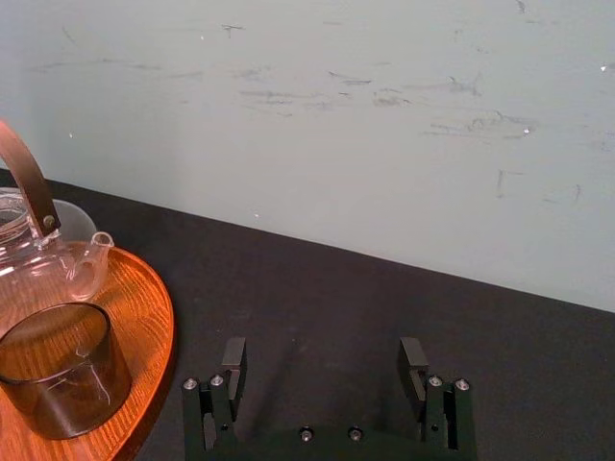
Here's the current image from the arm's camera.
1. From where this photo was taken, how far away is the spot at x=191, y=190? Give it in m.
approximately 0.486 metres
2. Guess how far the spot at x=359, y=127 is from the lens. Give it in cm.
approximately 36.1 centimetres
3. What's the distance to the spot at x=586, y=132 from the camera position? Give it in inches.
approximately 11.7 inches
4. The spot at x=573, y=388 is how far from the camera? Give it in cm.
approximately 28.6 centimetres
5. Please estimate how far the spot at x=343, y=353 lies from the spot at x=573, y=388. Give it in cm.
approximately 17.6 centimetres
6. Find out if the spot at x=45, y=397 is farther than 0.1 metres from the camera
yep
